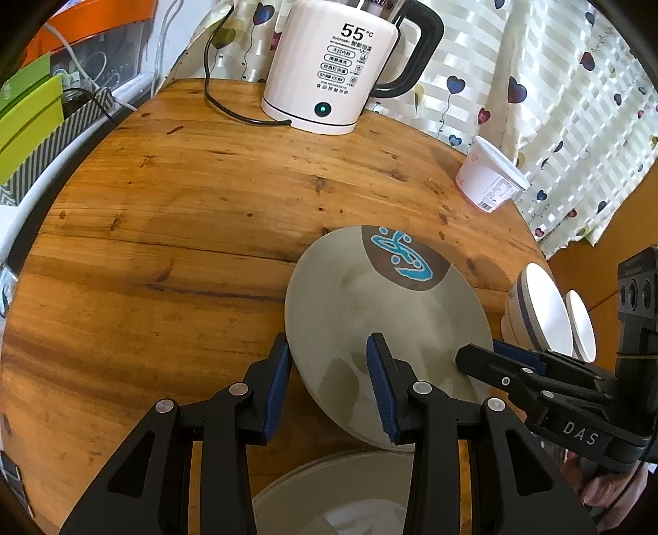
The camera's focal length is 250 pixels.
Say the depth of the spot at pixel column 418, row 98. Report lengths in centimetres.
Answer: 41.9 cm
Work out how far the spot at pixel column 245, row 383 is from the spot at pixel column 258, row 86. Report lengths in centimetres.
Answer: 45.7 cm
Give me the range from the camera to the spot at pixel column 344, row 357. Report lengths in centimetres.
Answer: 12.6 cm
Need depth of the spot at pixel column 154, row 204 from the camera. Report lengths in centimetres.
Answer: 16.3 cm
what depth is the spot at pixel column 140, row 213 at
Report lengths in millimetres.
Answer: 154 mm
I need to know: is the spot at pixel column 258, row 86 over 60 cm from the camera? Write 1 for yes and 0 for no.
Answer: 0
